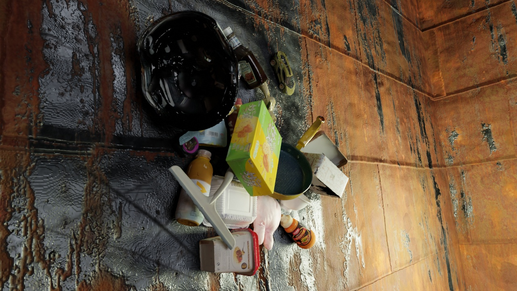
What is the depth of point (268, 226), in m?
1.052
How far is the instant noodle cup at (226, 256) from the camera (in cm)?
92.7
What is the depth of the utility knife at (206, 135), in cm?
96.1
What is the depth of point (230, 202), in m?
0.967
